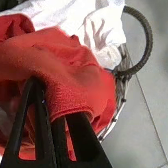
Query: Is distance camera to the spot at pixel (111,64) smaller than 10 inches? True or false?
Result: false
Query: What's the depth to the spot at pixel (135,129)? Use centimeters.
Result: The spot at pixel (135,129) sits 97.4 centimeters from the camera.
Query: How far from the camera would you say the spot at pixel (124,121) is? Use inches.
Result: From where the picture was taken, the spot at pixel (124,121) is about 37.7 inches away.
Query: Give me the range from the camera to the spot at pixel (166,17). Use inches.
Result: The spot at pixel (166,17) appears at a camera distance of 42.4 inches.
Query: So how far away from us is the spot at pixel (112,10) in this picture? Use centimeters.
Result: The z-distance from the camera to the spot at pixel (112,10) is 49.8 centimeters.
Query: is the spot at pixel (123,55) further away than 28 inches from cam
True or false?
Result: false
